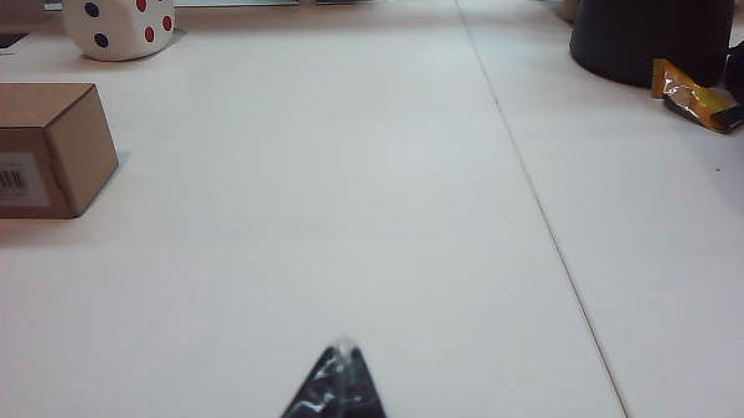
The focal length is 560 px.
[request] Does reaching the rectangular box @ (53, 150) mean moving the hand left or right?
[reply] Left, as far as I can tell.
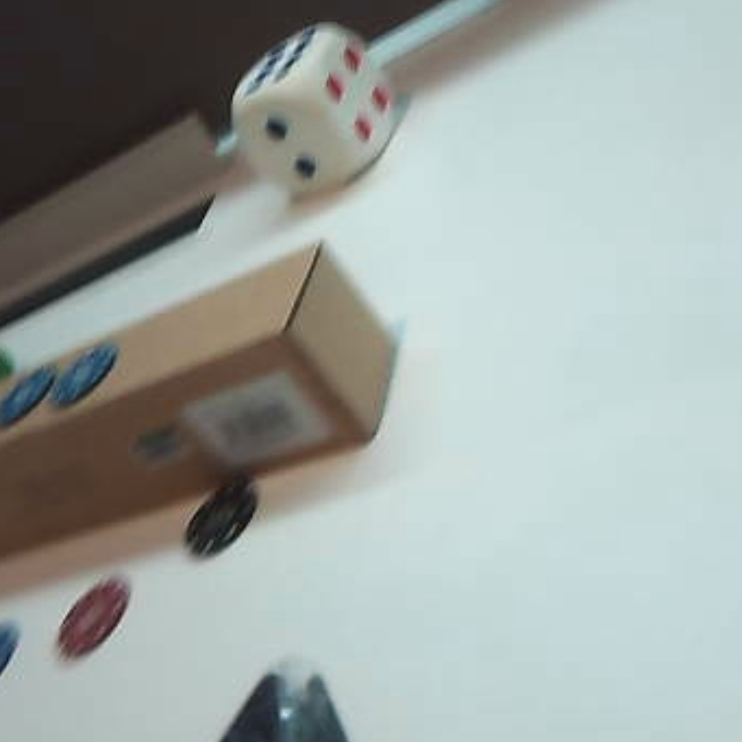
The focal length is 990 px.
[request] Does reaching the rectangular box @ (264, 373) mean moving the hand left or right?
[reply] Left, as far as I can tell.
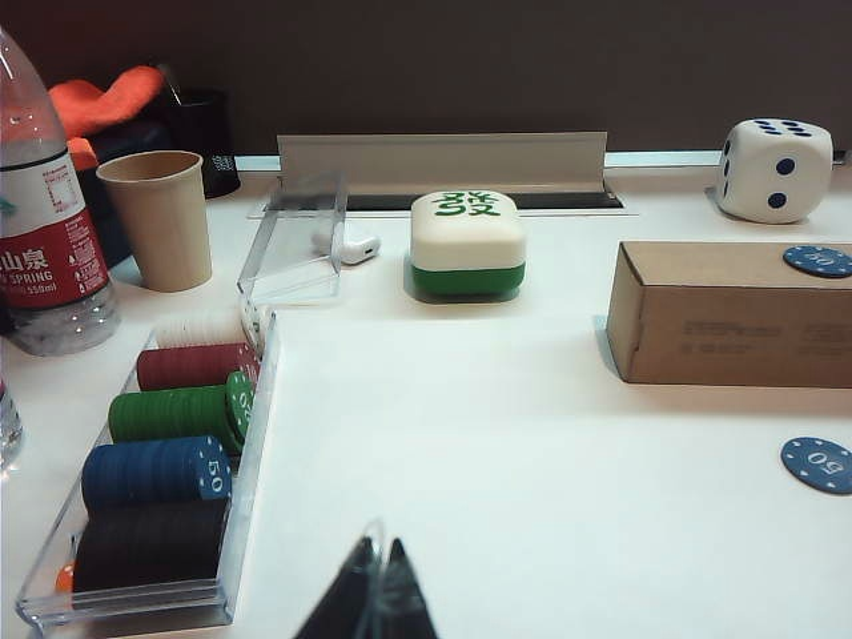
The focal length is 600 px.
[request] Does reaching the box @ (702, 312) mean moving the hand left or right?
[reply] Right, as far as I can tell.
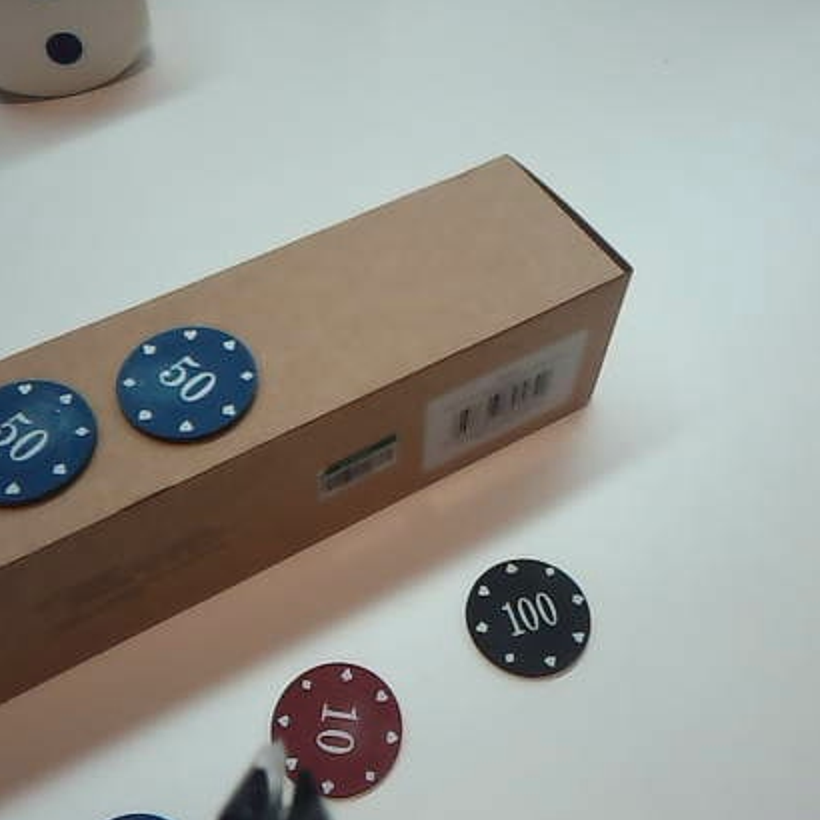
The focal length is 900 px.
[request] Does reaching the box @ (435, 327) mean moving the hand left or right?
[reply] Right, as far as I can tell.
